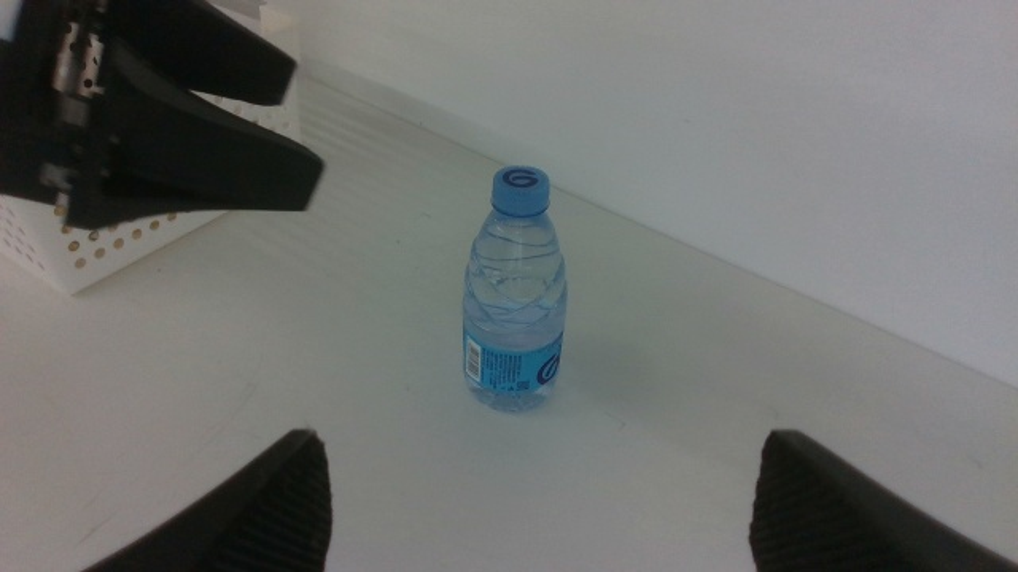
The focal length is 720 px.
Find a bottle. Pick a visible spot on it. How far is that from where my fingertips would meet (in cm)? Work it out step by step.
Where the fingertips would meet: pixel (549, 477), depth ≈ 11.9 cm
Bottle: pixel (514, 280), depth ≈ 40.8 cm
Ahead = object depth - fingertip depth = 40.8 - 11.9 = 28.9 cm
Right of the fingertips ≈ -0.4 cm
Down from the fingertips ≈ -3.5 cm
Straight-line distance = √(ahead² + right² + down²) = √(28.9² + (-0.4)² + (-3.5)²) = 29.1 cm
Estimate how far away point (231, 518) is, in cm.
8.5
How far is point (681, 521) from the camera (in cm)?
42.0
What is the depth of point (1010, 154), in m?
0.44
